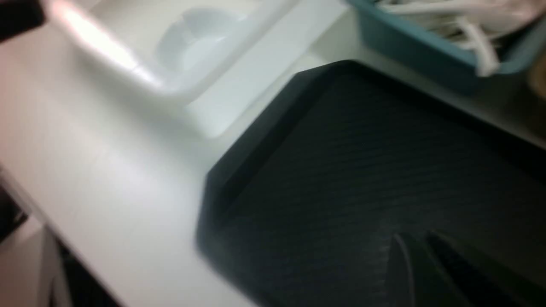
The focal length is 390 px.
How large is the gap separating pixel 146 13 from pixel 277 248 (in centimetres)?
42.9

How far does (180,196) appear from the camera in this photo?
18.14 inches

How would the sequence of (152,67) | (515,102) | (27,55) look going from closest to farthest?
(152,67) < (515,102) < (27,55)

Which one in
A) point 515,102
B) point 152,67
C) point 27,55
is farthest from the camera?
point 27,55

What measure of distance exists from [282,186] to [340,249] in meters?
0.096

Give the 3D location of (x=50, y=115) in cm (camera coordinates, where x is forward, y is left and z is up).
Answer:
(54.3, 32.2, 6.3)

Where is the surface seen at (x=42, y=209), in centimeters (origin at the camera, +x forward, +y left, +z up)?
(47.7, 29.2, -6.0)

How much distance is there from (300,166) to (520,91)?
281 mm

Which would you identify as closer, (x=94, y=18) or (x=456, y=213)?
(x=456, y=213)

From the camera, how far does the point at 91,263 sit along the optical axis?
1.436 feet

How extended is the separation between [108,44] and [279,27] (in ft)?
0.845

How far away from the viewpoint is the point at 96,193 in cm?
47.7

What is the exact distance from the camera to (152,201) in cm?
46.2

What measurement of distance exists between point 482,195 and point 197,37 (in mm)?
432

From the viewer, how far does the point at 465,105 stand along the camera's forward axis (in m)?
0.469

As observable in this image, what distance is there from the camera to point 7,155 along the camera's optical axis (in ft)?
1.712

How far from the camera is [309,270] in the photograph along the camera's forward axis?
399mm

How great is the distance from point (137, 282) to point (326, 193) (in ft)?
0.745

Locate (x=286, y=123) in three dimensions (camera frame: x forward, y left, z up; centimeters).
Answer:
(46.7, -0.6, 4.5)

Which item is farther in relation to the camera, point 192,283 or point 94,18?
point 94,18

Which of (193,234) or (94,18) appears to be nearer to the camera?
(193,234)

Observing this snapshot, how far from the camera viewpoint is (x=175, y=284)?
1.355 feet

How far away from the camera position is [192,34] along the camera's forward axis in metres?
0.576
